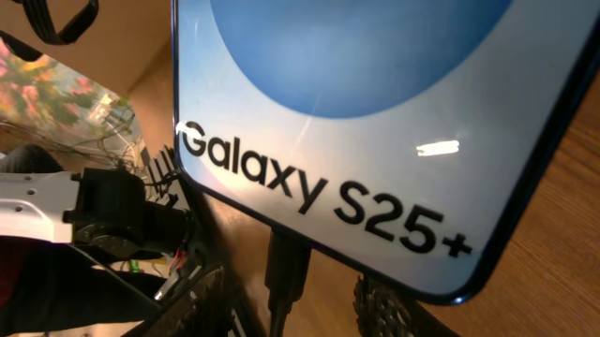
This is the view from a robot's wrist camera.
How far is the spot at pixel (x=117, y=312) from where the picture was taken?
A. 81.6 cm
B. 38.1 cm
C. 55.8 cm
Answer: A
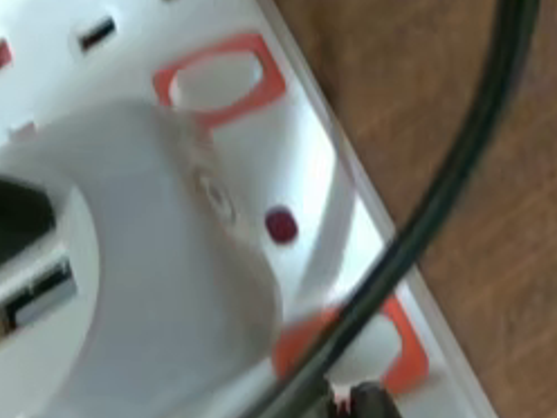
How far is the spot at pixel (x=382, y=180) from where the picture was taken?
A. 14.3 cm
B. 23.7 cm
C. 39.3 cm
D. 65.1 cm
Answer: A
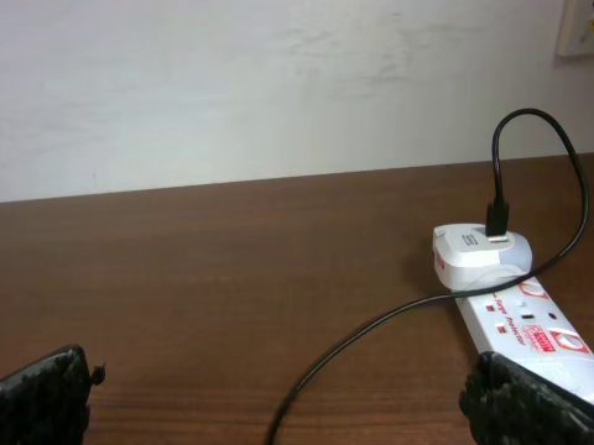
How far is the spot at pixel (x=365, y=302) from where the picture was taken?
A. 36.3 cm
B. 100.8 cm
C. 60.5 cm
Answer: A
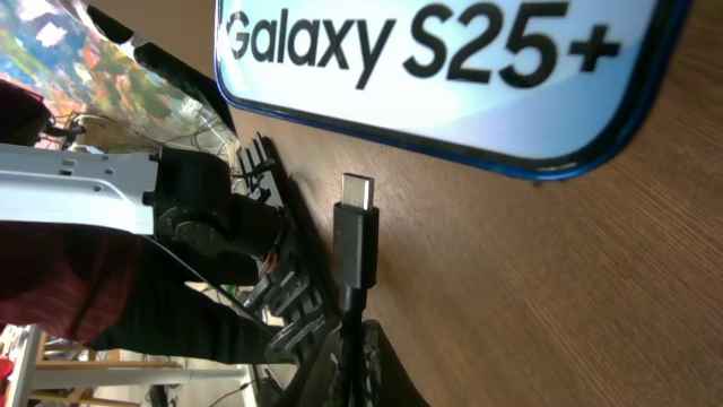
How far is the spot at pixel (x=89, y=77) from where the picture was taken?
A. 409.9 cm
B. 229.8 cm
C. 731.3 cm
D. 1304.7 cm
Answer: B
